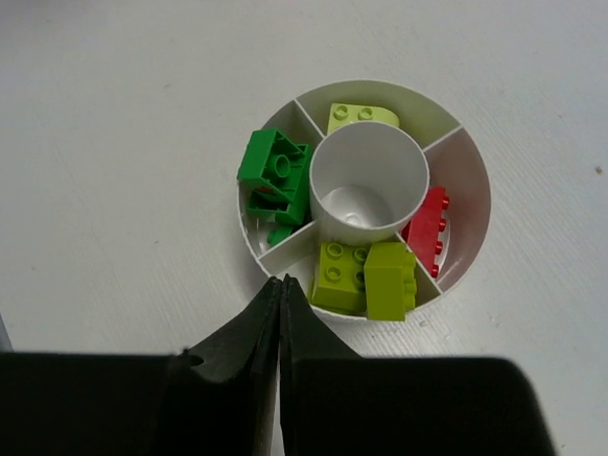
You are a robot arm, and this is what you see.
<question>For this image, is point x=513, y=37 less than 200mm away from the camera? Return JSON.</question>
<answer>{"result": false}</answer>
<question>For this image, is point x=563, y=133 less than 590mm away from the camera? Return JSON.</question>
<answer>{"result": true}</answer>
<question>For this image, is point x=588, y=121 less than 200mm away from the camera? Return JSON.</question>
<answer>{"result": false}</answer>
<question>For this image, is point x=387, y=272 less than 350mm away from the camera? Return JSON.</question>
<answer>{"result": true}</answer>
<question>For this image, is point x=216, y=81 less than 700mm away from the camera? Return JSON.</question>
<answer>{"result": true}</answer>
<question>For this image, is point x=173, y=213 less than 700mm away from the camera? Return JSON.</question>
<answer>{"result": true}</answer>
